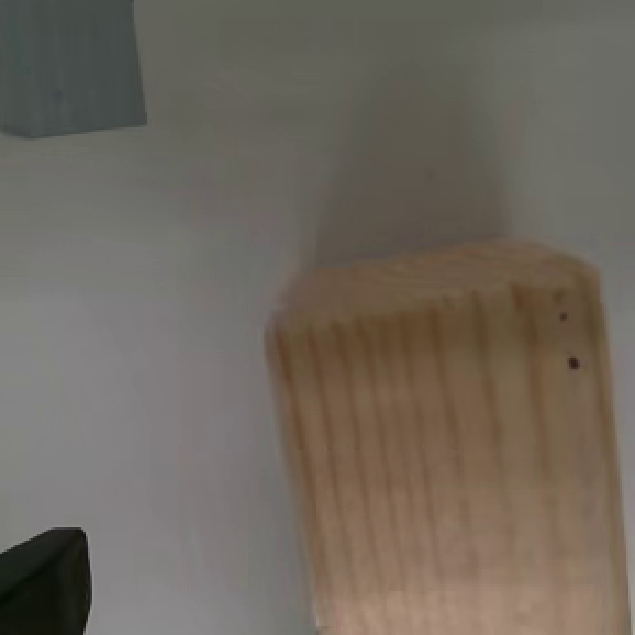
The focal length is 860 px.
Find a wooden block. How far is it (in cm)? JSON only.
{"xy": [444, 392], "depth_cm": 8.7}
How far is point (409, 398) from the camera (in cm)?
8.7
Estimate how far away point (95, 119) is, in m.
0.137
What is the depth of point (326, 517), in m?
0.089
